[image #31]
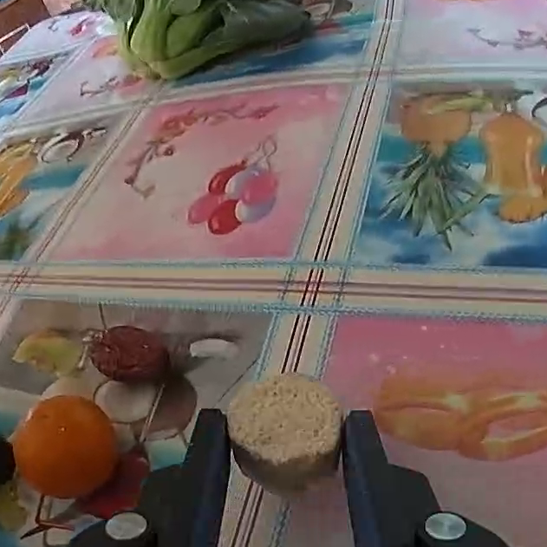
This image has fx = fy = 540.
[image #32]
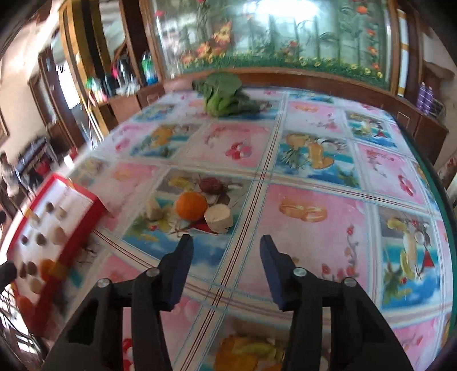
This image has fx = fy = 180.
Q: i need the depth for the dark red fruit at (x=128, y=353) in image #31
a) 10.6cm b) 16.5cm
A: b
